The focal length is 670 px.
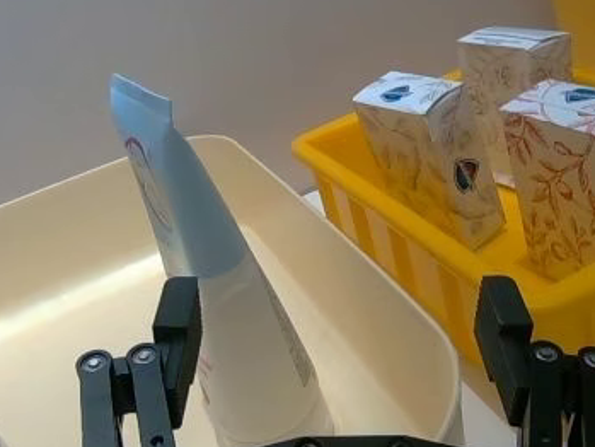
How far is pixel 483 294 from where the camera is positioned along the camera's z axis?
6.96 inches

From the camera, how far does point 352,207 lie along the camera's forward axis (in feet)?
1.251

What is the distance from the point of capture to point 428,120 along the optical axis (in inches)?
13.37

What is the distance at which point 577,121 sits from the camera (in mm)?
280

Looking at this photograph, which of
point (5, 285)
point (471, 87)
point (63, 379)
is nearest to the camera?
point (63, 379)

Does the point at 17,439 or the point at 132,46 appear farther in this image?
the point at 132,46

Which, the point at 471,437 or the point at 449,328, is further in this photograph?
the point at 449,328

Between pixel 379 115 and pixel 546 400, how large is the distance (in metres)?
0.241

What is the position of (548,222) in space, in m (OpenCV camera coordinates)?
(0.124, -0.001, 0.327)

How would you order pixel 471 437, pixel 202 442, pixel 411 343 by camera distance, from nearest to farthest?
1. pixel 411 343
2. pixel 471 437
3. pixel 202 442

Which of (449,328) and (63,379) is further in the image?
(63,379)

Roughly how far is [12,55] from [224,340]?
274 mm

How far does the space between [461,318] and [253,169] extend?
0.545ft

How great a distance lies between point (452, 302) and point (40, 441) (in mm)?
225

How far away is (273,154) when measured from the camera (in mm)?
514

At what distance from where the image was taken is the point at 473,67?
42.0 centimetres

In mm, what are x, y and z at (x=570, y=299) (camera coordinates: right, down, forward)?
(97, 27, 237)

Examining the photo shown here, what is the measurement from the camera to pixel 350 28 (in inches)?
19.55

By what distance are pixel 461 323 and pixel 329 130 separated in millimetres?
175

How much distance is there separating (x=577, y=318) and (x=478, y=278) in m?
0.038

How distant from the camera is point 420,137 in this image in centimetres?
34.9

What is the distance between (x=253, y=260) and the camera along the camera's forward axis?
0.801ft

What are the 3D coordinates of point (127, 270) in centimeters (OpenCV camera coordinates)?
(-12.0, 3.2, 48.1)
